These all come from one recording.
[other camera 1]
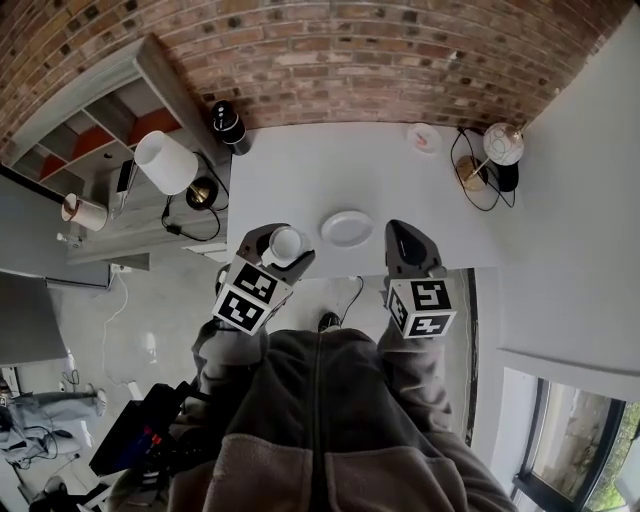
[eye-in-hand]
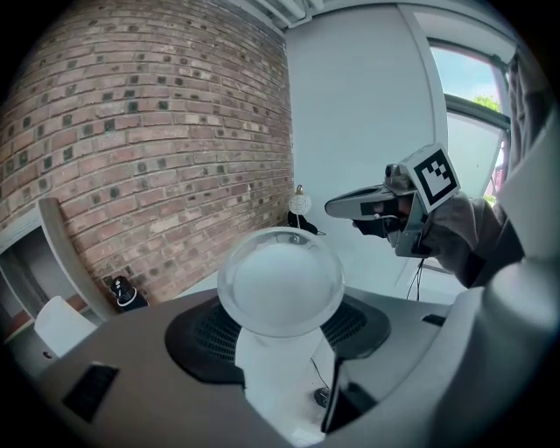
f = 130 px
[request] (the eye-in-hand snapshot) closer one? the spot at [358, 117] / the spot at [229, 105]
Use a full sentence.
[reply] Looking at the spot at [358, 117] and the spot at [229, 105], the camera sits closer to the spot at [229, 105].
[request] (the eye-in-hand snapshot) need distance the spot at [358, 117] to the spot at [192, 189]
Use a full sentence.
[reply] The vector from the spot at [358, 117] to the spot at [192, 189] has a length of 106.4 centimetres.
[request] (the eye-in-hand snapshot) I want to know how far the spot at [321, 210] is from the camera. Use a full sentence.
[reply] The distance between the lens and the spot at [321, 210] is 106.1 centimetres.
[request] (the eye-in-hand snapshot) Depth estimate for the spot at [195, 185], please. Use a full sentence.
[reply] Relative to the camera, the spot at [195, 185] sits at a depth of 50.0 centimetres.
